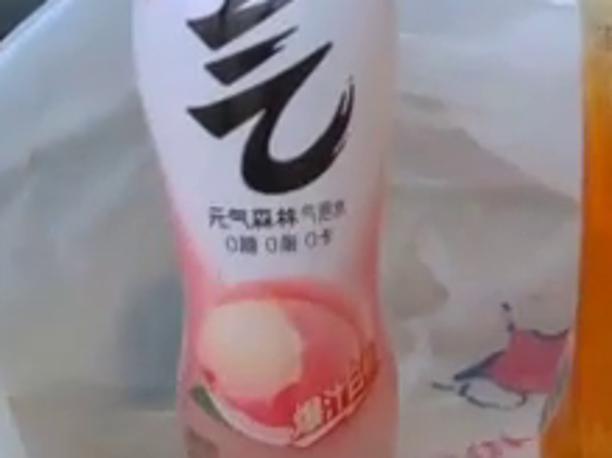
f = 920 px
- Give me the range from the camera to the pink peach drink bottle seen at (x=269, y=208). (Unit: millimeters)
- 225 mm
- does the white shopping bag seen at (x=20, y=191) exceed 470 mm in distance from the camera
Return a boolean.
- false
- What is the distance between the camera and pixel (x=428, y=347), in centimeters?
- 36.2 cm
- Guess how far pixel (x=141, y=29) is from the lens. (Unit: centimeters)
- 22.2 cm
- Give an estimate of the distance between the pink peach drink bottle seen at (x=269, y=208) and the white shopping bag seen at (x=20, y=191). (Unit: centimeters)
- 9.4 cm
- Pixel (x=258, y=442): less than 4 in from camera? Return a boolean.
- false
